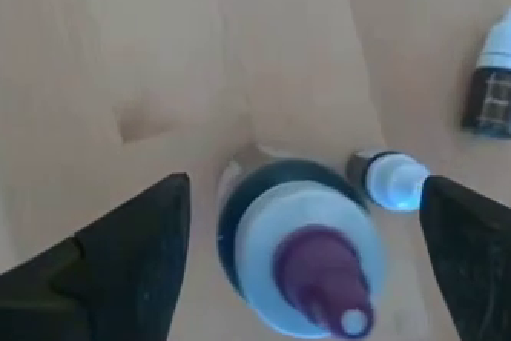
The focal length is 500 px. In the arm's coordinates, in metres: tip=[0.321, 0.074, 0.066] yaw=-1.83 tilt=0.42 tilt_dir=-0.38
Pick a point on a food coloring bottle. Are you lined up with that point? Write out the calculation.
Food coloring bottle: at (295, 249)
Going straight down, the gripper lands at: (303, 200)
Error right in the image ≈ -0.004 m
Error up in the image ≈ -0.007 m
Image right, in the arm's axes = (cos(yaw), sin(yaw)) = (cos(-1.83), sin(-1.83)) = (-0.256, -0.967)
Image up, in the arm's axes = (-sin(yaw), cos(yaw)) = (0.967, -0.256)
Move = error right · image right + error up · image up = -0.004 · (-0.256, -0.967) + (-0.007) · (0.967, -0.256) = (-0.006, 0.006) m
Target = tip + move = (0.321, 0.074) + (-0.006, 0.006) = (0.315, 0.080) m
Distance to move = √((-0.006)² + 0.006²) = 0.008 m
Lined up (within 0.02 m)? 0.008 < 0.02, so yes
